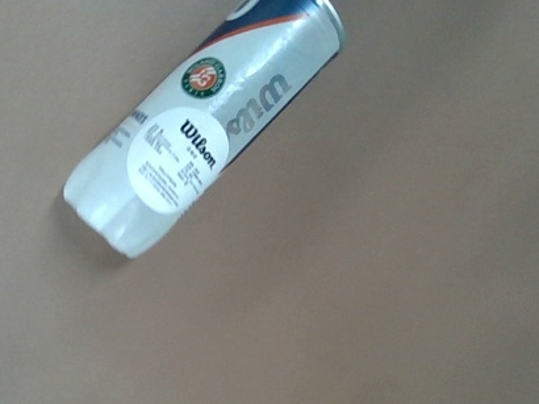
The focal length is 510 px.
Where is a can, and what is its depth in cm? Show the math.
Pixel: (133, 186)
Edge pixels: (169, 73), (245, 149)
Span in the image = √((245 − 169)² + (149 − 73)²) = 107 px
Physical span ≈ 7.1 cm
Distance = focal length × physical span ÷ span in the image = 510 × 7.1 ÷ 107 = 33.8 cm
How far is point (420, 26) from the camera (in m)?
0.436
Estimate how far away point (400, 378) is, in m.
0.513
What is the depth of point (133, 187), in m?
0.323
